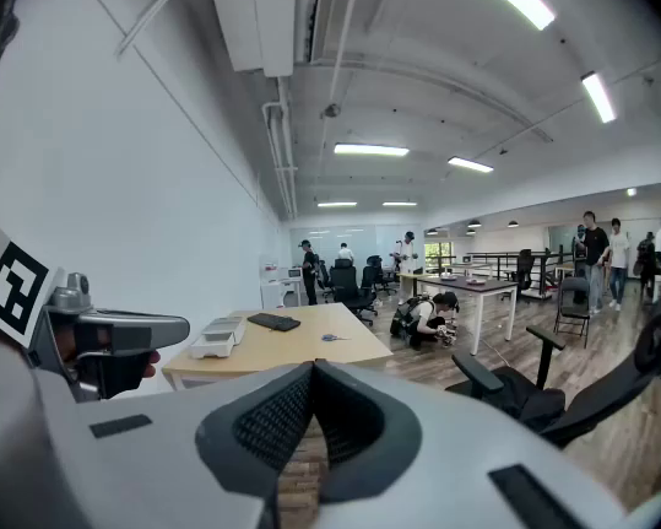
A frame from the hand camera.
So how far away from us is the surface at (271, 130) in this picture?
Approximately 182.4 centimeters
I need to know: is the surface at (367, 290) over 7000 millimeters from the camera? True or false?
False
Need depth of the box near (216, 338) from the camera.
Approximately 80.8 centimeters
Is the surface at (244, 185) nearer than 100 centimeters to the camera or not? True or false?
False
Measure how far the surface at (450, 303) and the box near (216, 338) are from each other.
Approximately 218.3 centimeters
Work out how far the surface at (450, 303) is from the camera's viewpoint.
Approximately 185.5 centimeters
